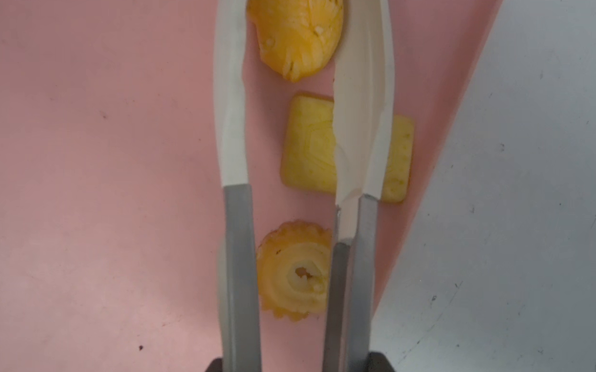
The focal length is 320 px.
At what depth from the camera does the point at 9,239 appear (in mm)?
113

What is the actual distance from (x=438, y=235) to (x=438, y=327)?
0.144 feet

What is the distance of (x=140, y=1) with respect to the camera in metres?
0.122

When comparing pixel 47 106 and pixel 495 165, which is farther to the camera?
pixel 495 165

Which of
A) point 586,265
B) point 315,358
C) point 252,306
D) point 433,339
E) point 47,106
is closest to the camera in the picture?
point 252,306

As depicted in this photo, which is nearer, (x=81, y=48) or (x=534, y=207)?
(x=81, y=48)

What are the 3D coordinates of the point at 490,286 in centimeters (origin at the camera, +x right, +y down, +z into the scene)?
(9.9, 4.9, 17.6)

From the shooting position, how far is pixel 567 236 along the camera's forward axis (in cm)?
18.9

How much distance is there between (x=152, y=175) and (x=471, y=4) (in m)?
0.162

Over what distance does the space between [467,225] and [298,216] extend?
0.297ft

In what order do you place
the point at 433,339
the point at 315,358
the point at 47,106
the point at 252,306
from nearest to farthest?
1. the point at 252,306
2. the point at 47,106
3. the point at 315,358
4. the point at 433,339

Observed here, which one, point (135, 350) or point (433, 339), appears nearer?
point (135, 350)

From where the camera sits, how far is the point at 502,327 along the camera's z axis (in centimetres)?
17.9

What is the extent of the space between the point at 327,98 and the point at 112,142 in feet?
0.293

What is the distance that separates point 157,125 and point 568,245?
0.222m

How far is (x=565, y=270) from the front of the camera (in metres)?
0.189

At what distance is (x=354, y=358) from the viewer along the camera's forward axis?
80 millimetres

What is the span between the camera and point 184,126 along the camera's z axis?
128mm

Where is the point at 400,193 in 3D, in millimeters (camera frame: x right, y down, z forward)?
(44, 3, 146)

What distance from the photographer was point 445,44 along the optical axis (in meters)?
0.158

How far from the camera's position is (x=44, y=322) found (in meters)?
0.117

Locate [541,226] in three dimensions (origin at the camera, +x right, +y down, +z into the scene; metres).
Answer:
(0.129, 0.020, 0.184)

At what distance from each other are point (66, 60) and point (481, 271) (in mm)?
210
